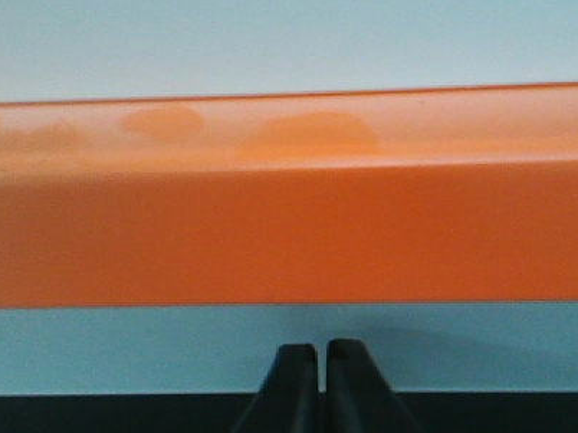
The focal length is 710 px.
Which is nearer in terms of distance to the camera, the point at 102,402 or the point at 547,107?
the point at 547,107

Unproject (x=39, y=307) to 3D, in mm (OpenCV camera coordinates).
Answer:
(-34, 12, 99)

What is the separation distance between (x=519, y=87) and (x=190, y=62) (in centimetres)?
4.8

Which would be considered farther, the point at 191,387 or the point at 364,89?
the point at 191,387

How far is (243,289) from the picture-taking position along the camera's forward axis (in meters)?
0.095

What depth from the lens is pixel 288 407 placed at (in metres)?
0.093

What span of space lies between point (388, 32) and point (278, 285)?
3.9 centimetres

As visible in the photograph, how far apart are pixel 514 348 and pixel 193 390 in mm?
62

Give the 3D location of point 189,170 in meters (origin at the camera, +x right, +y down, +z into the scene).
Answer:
(-0.012, -0.006, 0.090)

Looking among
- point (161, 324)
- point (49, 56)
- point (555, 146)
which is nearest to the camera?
point (555, 146)

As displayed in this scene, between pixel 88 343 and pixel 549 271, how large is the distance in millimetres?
87

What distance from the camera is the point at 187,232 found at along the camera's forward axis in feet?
0.304

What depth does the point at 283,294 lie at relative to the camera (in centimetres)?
9.5

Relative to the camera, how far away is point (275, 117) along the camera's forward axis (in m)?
0.098

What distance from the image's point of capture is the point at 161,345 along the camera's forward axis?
13.6 cm

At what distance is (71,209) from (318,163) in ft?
0.107

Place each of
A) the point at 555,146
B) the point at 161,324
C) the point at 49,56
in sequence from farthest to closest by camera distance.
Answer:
1. the point at 161,324
2. the point at 49,56
3. the point at 555,146

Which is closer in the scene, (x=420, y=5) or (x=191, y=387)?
(x=420, y=5)

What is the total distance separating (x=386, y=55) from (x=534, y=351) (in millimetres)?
64

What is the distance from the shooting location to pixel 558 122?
9.1 centimetres

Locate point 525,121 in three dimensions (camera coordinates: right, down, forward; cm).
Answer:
(3.1, -1.2, 9.2)

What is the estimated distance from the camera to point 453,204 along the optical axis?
0.088 m

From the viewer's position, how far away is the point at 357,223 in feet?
0.295
